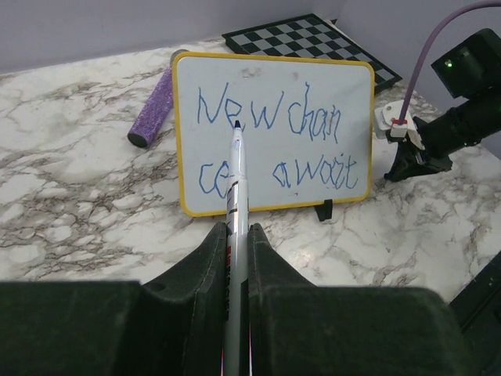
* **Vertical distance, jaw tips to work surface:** 10.3 inches
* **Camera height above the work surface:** 15.5 inches
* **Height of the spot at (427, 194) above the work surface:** 0.0 inches
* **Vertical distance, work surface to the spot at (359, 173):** 2.1 inches
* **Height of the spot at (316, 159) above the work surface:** 2.8 inches
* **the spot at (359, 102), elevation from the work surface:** 5.0 inches
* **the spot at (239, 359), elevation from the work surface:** 11.1 inches
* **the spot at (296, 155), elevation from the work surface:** 3.0 inches
